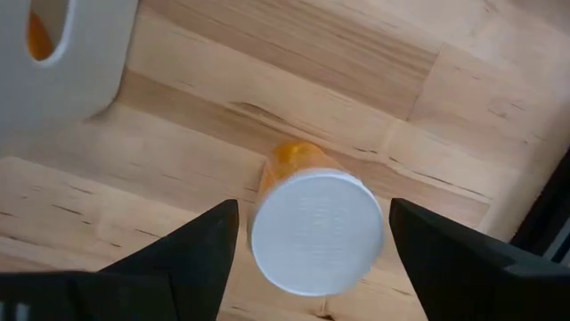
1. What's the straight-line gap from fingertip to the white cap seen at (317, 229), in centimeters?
About 1.8 centimeters
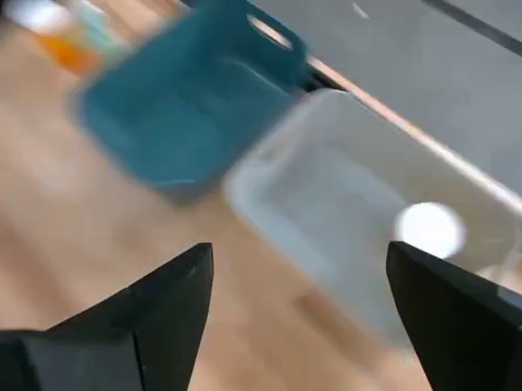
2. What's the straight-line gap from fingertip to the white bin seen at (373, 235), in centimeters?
About 24.3 centimeters
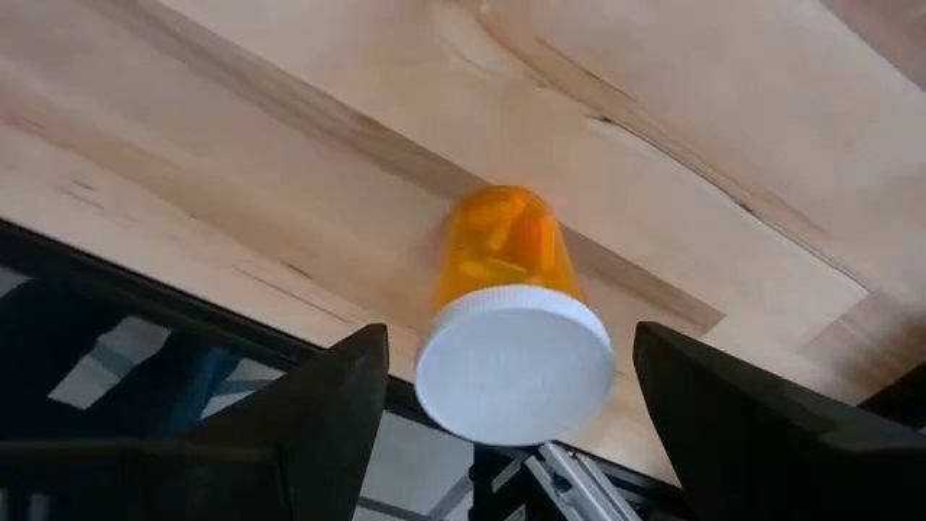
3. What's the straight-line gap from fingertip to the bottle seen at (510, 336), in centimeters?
About 0.6 centimeters
